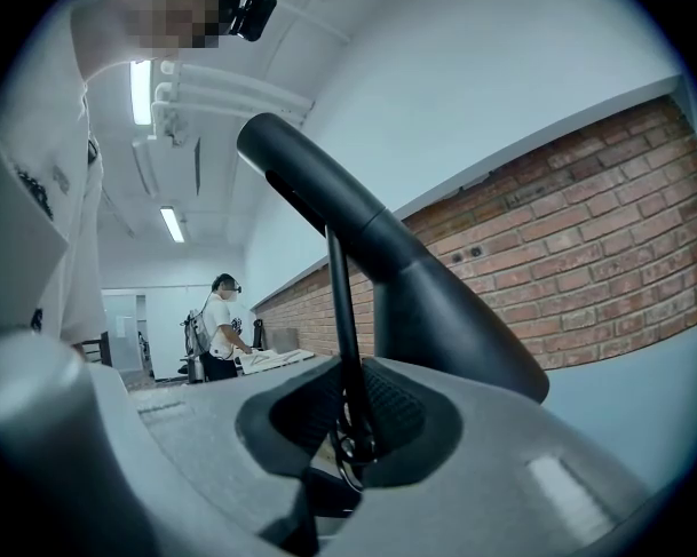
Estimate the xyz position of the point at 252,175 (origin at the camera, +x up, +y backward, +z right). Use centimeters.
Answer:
(143.5, -200.5, -134.6)

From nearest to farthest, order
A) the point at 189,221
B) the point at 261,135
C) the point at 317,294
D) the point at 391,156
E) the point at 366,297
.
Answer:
the point at 261,135 → the point at 391,156 → the point at 366,297 → the point at 317,294 → the point at 189,221

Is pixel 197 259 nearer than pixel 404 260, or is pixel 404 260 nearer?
pixel 404 260

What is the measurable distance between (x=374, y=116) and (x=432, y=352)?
38.33 inches

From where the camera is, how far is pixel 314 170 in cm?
10.7

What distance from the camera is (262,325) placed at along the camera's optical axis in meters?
3.20

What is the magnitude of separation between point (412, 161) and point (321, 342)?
134.3cm

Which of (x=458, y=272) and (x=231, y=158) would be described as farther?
(x=231, y=158)

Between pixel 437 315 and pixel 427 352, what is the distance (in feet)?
0.09

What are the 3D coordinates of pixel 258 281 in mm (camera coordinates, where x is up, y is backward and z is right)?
(-62, -2609, -1463)

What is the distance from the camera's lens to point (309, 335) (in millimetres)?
1532

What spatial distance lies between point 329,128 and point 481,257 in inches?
45.38

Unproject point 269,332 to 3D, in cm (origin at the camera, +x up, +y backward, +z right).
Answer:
(-94.6, -279.7, -137.3)

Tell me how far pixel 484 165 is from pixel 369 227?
1.869 ft

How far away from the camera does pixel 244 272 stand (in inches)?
152.47

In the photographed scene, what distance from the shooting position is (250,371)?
1180mm

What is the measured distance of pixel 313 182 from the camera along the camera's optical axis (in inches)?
4.28

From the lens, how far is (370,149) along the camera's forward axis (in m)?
0.67

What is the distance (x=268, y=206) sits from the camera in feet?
6.49

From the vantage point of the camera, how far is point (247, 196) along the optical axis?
7.800ft

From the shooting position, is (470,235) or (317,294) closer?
(470,235)

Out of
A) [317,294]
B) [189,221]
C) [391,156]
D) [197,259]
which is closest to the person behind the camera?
[391,156]

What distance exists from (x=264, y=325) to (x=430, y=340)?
3.45 metres
